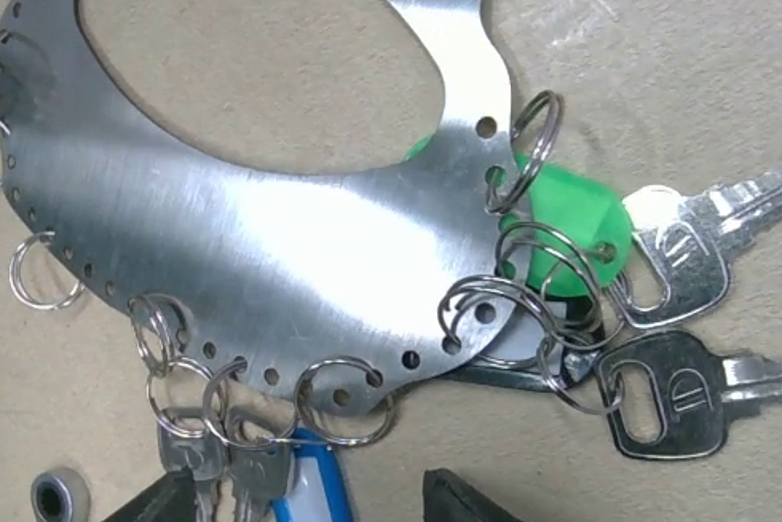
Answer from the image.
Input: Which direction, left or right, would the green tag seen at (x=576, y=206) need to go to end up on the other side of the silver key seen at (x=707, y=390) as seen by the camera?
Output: right
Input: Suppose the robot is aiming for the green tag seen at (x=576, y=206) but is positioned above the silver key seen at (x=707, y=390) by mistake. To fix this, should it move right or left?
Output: left
